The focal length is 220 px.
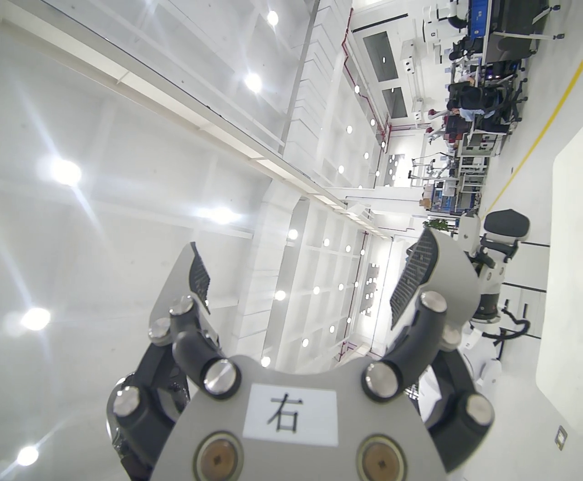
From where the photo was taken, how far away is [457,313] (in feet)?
0.283

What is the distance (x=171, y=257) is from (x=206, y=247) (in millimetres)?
577

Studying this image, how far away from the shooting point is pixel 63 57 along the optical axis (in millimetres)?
1572

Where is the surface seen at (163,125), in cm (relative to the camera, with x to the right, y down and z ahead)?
(-178.0, -144.9, 301.8)

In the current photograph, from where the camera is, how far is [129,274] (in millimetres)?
2883

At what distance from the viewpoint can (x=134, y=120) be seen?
2786mm

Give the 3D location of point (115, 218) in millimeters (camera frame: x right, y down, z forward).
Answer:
(-2217, -108, 2693)

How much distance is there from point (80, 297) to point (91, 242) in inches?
26.77

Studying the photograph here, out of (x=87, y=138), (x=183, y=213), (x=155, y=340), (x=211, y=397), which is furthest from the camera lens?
(x=183, y=213)

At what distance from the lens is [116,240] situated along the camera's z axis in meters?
2.732

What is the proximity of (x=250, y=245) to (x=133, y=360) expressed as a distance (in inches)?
103.55

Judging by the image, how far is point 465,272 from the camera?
91 mm

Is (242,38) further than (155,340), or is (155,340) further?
(242,38)

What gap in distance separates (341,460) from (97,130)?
11.770 ft

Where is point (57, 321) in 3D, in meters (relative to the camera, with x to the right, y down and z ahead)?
(-2.606, 1.067, 2.213)

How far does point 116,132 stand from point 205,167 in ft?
4.086

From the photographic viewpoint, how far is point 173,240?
132.15 inches

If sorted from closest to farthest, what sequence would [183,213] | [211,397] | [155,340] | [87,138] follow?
1. [211,397]
2. [155,340]
3. [87,138]
4. [183,213]

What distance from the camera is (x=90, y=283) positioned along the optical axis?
253.2cm

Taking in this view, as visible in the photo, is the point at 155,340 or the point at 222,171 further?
the point at 222,171

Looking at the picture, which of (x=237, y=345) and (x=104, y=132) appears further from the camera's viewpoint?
(x=237, y=345)

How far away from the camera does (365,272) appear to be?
766.3cm

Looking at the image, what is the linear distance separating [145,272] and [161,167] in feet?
5.054
